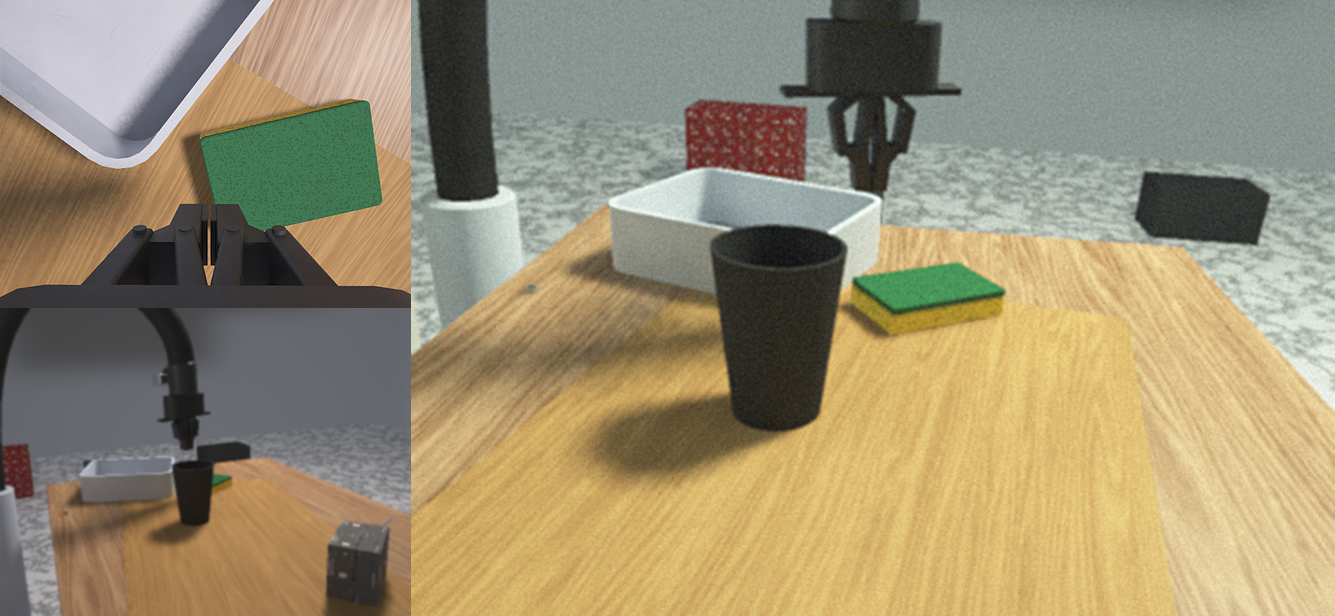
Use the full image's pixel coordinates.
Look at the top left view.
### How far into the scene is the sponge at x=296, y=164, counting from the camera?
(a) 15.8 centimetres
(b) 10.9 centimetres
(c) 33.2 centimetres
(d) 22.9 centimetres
d

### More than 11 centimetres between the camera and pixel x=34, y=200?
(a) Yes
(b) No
a

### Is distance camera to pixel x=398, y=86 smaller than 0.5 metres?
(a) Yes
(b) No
a

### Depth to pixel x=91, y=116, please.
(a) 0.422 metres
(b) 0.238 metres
b

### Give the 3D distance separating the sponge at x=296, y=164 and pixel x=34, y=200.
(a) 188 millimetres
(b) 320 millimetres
a

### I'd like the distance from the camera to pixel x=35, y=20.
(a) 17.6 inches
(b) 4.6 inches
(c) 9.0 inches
c

